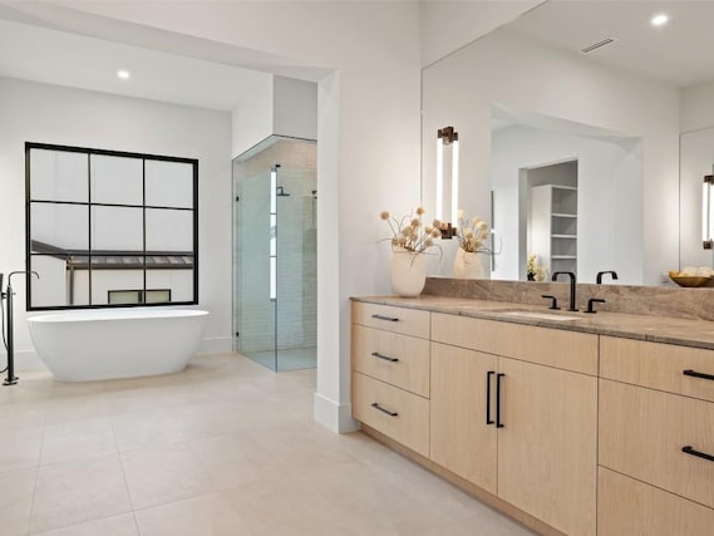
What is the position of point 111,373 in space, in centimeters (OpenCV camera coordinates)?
(-214, 92, 447)

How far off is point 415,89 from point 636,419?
256 cm

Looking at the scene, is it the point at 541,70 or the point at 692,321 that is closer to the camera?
the point at 692,321

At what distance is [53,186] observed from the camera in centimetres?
515

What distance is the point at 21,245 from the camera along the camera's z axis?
4.80m

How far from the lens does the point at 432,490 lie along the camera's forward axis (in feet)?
7.72

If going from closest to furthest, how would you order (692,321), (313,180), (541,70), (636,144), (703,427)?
1. (703,427)
2. (692,321)
3. (636,144)
4. (541,70)
5. (313,180)

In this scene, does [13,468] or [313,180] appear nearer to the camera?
[13,468]

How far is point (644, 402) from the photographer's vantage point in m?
1.52

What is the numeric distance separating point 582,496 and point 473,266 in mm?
1594

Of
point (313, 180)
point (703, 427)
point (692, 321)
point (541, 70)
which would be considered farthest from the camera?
point (313, 180)

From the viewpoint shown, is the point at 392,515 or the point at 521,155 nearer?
the point at 392,515

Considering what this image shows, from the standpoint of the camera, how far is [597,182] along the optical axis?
246 centimetres

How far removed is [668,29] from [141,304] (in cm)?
508

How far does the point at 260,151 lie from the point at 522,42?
317 centimetres

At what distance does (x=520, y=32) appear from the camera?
9.10ft

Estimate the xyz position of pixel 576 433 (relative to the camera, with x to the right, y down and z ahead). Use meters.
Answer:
(0.74, 0.56, 1.73)

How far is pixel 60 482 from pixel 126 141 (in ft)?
12.5

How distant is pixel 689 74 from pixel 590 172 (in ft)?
1.82

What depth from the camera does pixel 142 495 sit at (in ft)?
7.52

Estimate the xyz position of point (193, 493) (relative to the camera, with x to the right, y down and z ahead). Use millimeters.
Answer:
(-731, 1012, 2307)

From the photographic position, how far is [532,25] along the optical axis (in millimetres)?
2700

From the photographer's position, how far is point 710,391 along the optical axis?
4.48 feet
